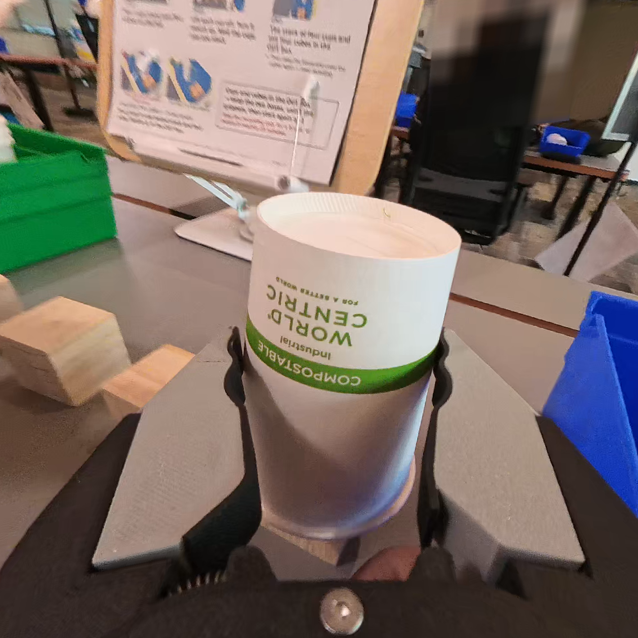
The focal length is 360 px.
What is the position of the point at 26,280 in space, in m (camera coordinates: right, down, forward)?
(-0.296, -0.034, 0.398)

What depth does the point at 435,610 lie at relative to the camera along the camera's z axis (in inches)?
1.74

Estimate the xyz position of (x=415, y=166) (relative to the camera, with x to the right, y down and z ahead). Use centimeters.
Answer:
(46.4, -69.8, 178.6)

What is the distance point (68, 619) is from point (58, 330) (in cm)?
24.4

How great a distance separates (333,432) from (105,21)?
527mm

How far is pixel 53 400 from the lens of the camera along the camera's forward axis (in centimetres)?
26.4

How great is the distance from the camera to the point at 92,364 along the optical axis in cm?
26.3

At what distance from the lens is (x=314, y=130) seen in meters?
0.36

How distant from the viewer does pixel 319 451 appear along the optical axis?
11.5 centimetres

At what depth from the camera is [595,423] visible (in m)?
0.17

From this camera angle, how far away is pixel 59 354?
23.8 cm

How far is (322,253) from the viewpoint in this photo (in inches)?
3.58

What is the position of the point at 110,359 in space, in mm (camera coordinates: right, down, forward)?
(-153, 33, 277)

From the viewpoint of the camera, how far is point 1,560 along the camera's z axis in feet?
0.57

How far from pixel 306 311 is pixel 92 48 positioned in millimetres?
3342

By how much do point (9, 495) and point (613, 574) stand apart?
0.894 ft

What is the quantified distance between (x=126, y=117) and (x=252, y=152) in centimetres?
16.8
